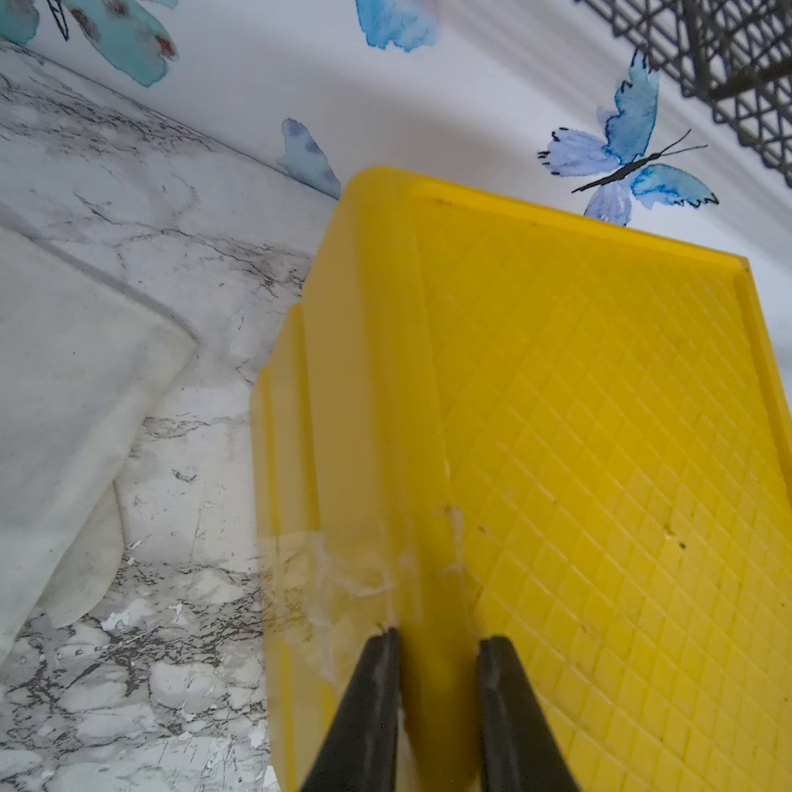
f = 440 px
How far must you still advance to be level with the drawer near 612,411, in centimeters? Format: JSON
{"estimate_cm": 5.7}
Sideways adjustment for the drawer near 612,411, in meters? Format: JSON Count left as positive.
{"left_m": -0.055}
